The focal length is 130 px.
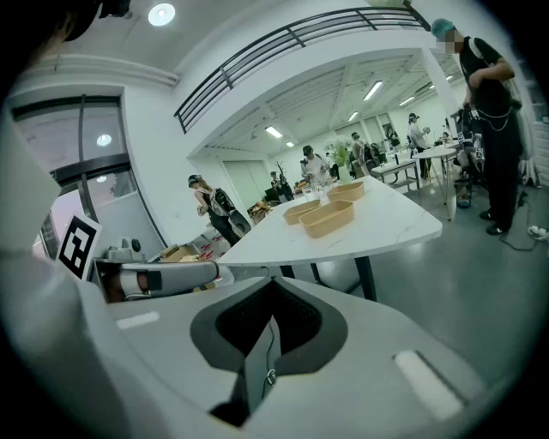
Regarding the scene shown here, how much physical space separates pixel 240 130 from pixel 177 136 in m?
1.59

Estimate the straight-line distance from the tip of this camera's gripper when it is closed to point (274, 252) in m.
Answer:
0.28

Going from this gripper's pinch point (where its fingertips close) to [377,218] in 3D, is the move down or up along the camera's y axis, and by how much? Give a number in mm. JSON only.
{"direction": "up", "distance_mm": 43}

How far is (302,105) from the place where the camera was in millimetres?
2824

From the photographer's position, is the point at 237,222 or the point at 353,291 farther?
the point at 237,222

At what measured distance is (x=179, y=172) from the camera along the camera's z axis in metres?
2.35

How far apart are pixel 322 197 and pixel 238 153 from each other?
449.5 cm

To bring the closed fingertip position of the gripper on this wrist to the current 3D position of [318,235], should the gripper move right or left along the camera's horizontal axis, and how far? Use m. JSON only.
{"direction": "right", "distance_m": 0.128}

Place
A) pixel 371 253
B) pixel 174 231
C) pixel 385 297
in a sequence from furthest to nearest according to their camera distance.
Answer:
pixel 174 231
pixel 385 297
pixel 371 253

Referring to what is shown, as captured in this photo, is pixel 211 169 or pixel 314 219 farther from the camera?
pixel 211 169

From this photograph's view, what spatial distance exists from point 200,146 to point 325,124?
4.60m

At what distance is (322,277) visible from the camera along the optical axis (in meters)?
1.02

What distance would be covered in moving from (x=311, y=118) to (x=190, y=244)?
5.00 metres

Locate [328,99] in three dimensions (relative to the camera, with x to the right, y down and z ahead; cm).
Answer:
(145.7, -319.0, 272.0)

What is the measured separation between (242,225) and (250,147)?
3547 mm

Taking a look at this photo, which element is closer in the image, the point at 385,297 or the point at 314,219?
the point at 314,219

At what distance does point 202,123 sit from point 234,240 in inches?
98.44

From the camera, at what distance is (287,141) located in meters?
4.88

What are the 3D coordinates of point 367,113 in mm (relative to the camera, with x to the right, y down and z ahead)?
(3590, -3933, 3629)

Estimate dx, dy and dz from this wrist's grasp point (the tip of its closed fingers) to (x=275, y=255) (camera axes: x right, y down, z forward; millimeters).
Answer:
(9, 65, 255)

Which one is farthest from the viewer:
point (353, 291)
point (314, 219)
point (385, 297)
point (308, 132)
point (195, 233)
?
point (308, 132)

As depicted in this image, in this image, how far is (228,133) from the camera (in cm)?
291.3

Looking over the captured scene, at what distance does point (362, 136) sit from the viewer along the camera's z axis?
4145mm

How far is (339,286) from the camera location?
861 mm

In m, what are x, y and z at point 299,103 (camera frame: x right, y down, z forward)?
(0.623, -2.825, 2.665)

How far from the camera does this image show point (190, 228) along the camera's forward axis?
2.28 metres

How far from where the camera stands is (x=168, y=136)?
2.18 metres
